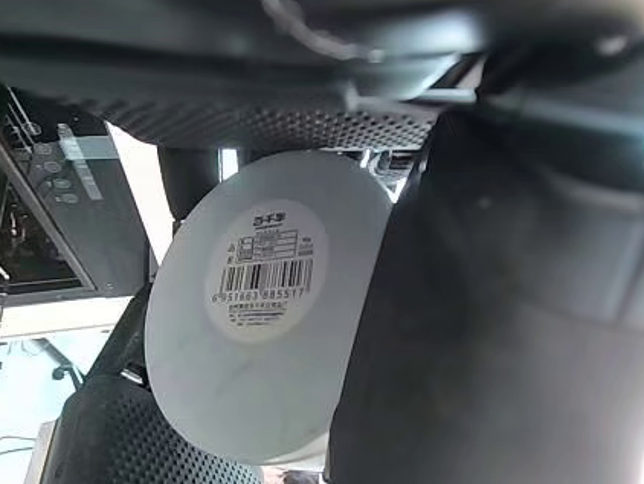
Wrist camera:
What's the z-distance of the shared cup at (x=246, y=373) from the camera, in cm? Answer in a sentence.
The shared cup at (x=246, y=373) appears at a camera distance of 7.9 cm.

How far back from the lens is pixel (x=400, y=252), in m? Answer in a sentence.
The estimated depth of pixel (x=400, y=252) from the camera is 0.065 m.

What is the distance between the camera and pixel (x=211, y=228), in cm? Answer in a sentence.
From the viewpoint of this photo, pixel (x=211, y=228) is 9.4 cm away.

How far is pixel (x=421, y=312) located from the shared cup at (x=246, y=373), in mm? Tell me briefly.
Straight-line distance, pixel (x=421, y=312) to the shared cup at (x=246, y=373): 35 mm.

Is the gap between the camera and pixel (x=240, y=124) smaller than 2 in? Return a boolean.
False

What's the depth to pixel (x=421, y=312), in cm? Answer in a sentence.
Pixel (x=421, y=312) sits 6.0 cm from the camera.

